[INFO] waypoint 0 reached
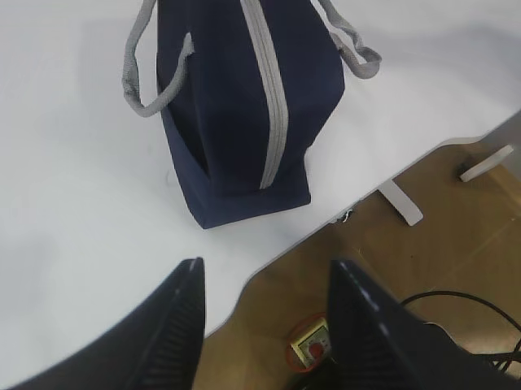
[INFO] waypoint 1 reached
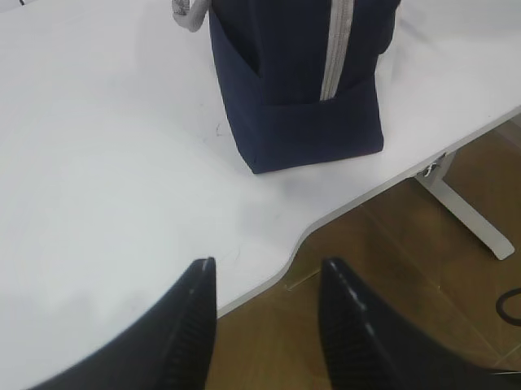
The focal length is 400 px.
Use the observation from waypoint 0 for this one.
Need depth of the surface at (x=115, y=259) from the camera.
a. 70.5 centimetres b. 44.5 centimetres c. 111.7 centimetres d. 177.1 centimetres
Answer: b
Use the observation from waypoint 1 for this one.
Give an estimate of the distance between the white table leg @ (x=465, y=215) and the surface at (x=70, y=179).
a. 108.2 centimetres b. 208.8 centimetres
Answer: a
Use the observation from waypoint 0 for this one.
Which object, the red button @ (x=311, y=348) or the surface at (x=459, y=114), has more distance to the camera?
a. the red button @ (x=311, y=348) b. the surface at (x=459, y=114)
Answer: a
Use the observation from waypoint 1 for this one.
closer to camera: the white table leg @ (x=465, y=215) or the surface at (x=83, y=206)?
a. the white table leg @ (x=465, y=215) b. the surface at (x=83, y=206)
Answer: b
